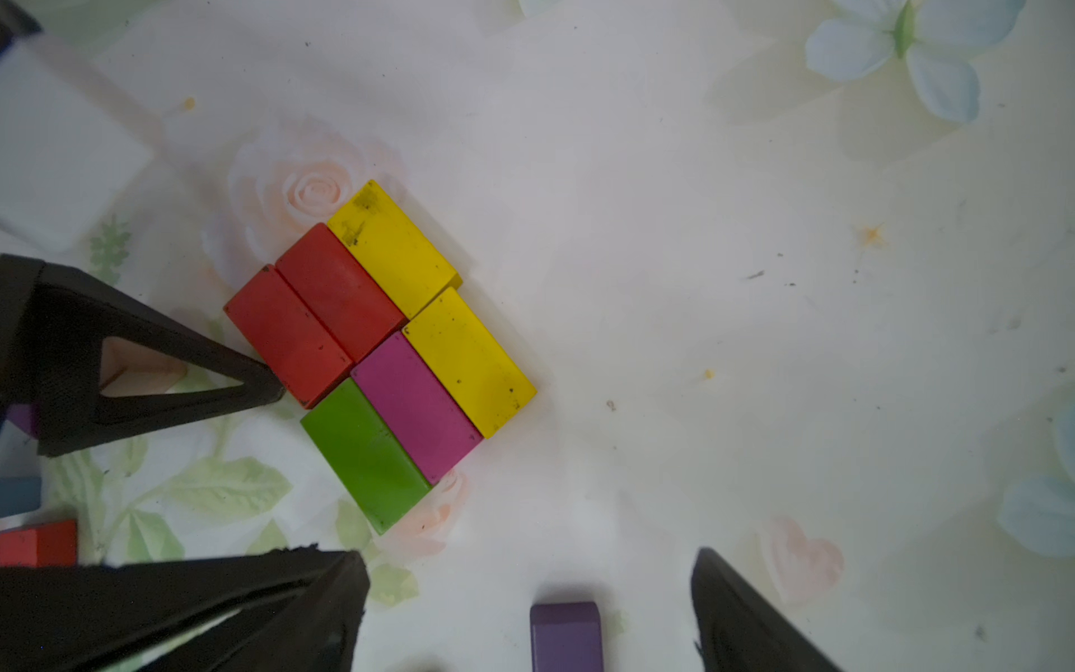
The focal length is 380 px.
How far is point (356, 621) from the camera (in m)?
0.089
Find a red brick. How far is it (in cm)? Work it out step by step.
Location: (286, 334)
Endpoints: (245, 285), (332, 389)
Span in the image = √((332 − 245)² + (389 − 285)²) = 136 px
True span ≈ 6.2 cm
Depth = focal length × true span ÷ span in the image = 380 × 6.2 ÷ 136 = 17.3 cm
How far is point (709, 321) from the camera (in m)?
0.182
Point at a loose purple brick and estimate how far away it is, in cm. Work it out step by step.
Location: (566, 634)
Endpoints: (531, 639), (602, 636)
Span in the image = √((602 − 531)² + (639 − 636)²) = 71 px
True span ≈ 3.0 cm
Depth = focal length × true span ÷ span in the image = 380 × 3.0 ÷ 71 = 16.1 cm
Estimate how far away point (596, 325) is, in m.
0.183
